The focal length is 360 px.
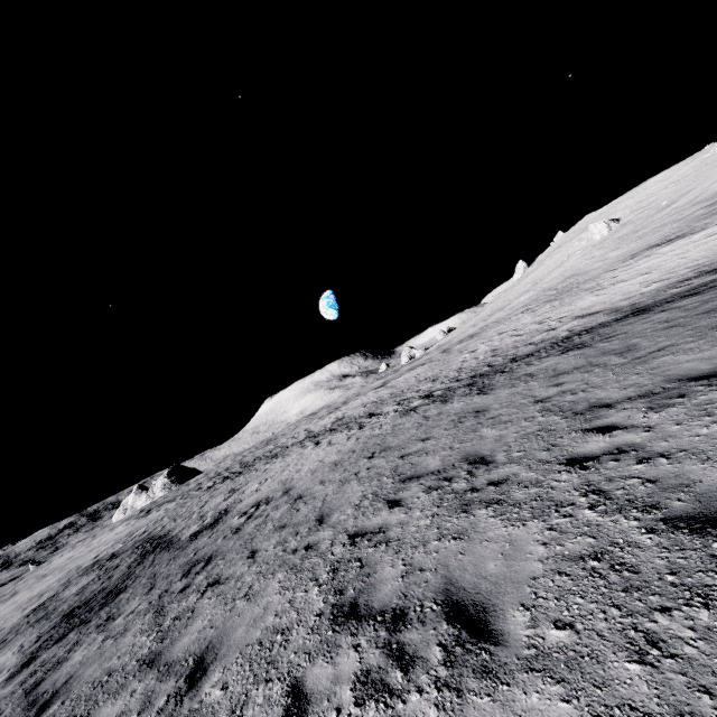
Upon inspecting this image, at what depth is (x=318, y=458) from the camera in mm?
18422

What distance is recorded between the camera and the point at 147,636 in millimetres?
7223

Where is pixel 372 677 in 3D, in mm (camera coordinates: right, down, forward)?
(137, 3112, 3500)

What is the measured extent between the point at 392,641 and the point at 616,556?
242cm

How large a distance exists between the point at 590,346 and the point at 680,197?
130ft

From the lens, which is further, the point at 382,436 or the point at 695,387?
the point at 382,436

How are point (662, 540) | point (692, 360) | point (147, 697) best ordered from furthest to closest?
point (692, 360) > point (147, 697) > point (662, 540)

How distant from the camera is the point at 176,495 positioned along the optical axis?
5019 centimetres

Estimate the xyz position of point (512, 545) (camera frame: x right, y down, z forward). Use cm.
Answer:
(187, 227, 436)

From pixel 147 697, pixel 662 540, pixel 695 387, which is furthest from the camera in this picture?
pixel 695 387

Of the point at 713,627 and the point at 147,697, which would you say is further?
the point at 147,697

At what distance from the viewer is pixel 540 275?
57656 millimetres

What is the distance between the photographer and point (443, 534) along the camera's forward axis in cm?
537

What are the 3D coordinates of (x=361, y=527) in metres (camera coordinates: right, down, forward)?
(0.06, 3.38, 7.18)

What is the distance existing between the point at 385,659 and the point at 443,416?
33.5ft

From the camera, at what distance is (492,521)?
16.6 feet

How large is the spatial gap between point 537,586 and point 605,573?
0.63 m

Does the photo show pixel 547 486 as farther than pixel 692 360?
No

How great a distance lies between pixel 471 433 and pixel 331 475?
19.1 ft

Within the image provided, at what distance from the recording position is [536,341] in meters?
19.8

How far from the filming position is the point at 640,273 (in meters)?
21.8

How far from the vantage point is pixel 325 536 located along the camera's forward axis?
7.68m

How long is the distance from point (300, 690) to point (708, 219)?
35239mm
